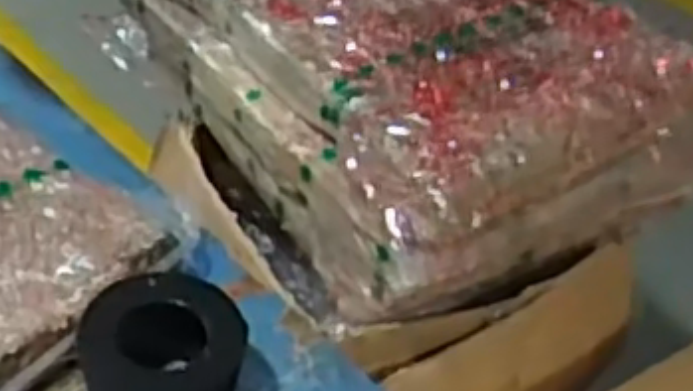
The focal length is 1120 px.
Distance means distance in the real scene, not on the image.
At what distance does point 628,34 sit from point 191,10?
1.445ft

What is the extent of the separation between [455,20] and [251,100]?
0.214 metres

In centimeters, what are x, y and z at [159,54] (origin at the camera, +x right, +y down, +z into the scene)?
(-20.2, -15.3, 119.9)

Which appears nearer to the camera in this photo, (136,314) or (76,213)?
(136,314)

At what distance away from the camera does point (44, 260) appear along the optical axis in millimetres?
863

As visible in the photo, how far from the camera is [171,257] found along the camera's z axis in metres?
0.896

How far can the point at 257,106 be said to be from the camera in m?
1.059

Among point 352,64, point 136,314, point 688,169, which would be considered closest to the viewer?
point 136,314

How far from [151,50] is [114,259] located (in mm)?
401

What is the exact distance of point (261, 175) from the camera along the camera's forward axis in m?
1.109

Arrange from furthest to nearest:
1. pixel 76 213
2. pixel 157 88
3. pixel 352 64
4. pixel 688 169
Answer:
pixel 157 88
pixel 688 169
pixel 352 64
pixel 76 213

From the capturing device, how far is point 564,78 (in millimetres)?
1030

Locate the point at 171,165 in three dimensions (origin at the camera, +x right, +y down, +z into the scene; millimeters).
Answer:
(-189, -32, 1197)

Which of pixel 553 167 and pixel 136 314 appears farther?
pixel 553 167

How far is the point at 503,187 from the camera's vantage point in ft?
3.073

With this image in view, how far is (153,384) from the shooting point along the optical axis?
78.3 cm

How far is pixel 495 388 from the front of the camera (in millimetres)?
1073

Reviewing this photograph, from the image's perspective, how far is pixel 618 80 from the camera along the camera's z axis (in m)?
1.034

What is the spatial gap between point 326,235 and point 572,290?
267 mm

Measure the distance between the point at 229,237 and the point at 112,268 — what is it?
190 millimetres

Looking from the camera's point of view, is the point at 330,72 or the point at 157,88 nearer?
the point at 330,72

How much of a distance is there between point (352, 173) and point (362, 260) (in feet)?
0.252

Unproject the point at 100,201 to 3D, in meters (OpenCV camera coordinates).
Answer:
(-0.206, 0.005, 0.926)
